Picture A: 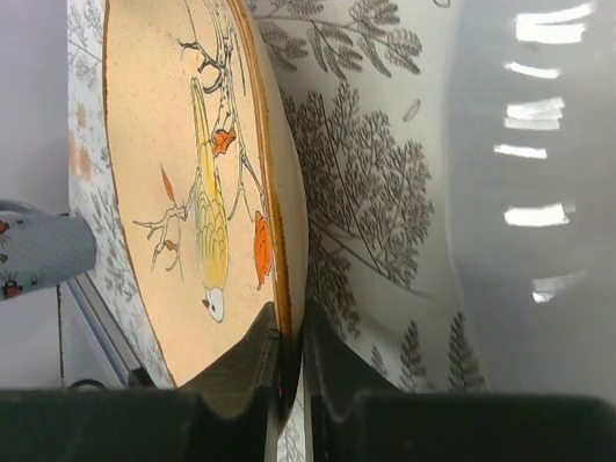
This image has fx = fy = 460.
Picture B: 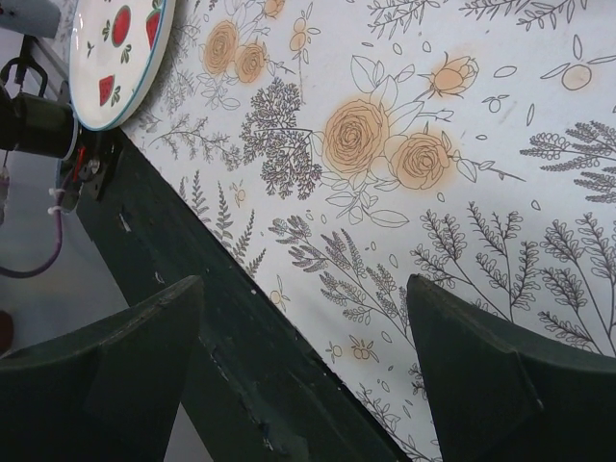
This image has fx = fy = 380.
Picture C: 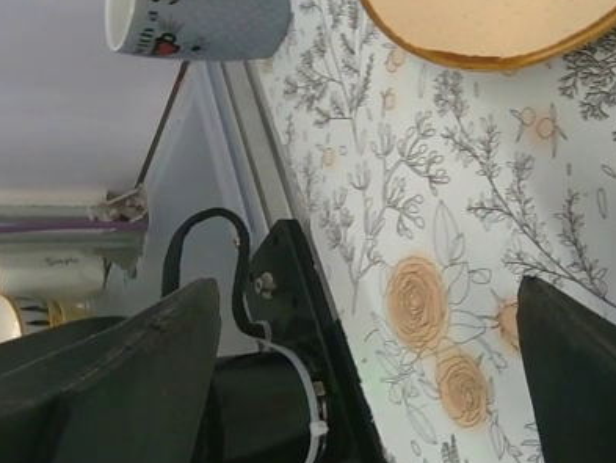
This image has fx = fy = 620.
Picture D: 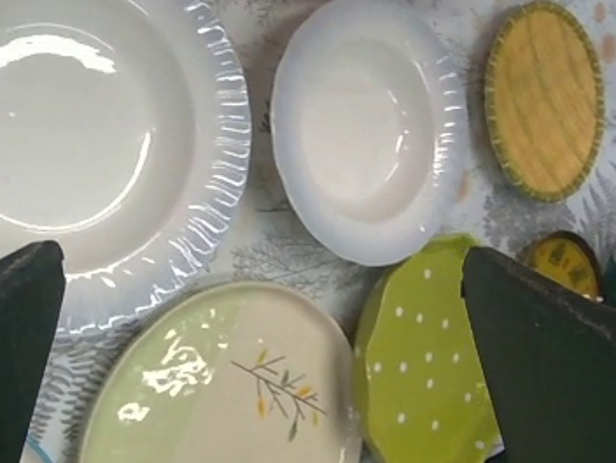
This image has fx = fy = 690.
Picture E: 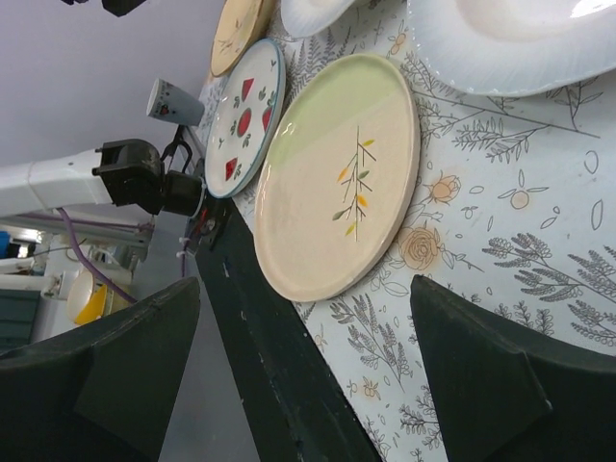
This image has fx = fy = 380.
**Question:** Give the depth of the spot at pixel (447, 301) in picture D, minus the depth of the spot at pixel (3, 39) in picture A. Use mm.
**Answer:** 189

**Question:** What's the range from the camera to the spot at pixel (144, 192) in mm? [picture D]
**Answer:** 379

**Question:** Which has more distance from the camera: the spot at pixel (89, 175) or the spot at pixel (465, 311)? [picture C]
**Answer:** spot at pixel (89, 175)

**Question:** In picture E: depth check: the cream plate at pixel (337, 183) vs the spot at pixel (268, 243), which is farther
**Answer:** spot at pixel (268, 243)

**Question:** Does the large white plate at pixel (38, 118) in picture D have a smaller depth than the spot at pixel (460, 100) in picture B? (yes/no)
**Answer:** No

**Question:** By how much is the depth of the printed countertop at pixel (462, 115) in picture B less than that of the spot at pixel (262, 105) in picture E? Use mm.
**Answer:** 295

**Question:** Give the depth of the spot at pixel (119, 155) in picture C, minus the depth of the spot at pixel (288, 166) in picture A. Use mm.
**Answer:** 480

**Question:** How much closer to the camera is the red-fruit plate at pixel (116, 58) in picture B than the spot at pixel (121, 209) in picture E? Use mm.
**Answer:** 484

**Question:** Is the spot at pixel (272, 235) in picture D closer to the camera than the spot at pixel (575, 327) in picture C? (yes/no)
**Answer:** No

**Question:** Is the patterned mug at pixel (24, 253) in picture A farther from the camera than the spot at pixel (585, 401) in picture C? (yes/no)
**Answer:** Yes

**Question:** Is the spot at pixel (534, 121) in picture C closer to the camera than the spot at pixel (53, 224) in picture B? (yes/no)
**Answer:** Yes

